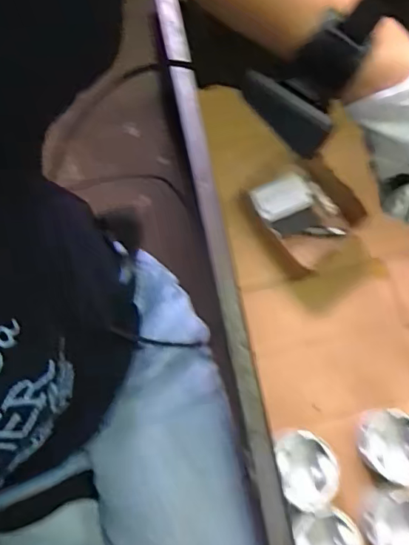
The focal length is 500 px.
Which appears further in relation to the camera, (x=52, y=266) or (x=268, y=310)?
(x=268, y=310)

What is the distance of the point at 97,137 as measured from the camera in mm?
585

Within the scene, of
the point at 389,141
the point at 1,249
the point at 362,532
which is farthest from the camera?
the point at 362,532

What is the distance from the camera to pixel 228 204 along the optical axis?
924 millimetres

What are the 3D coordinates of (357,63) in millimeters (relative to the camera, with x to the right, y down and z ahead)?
(92, -126, 289)

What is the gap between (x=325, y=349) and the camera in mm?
909

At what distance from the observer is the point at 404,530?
2.635 feet

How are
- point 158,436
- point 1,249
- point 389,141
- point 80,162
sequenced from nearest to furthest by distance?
point 389,141
point 1,249
point 158,436
point 80,162

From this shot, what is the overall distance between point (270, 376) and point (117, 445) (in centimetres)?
43.9

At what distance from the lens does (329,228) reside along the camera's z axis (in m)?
0.93

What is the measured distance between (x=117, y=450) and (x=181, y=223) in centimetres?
27.2

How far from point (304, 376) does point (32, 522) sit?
1.711ft

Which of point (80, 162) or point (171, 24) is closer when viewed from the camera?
point (171, 24)

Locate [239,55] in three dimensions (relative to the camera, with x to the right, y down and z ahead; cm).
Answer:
(6.9, -42.7, 95.4)

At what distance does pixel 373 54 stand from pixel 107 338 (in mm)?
308

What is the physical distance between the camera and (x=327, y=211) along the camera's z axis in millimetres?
948

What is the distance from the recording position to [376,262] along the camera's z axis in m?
0.93

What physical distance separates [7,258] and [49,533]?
0.924 feet

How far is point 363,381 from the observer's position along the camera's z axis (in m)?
0.91

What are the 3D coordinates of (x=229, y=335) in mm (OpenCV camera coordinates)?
(24, 57, 471)

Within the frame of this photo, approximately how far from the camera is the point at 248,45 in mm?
918

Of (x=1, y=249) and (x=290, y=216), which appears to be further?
(x=290, y=216)

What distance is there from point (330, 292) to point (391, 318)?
0.404 ft
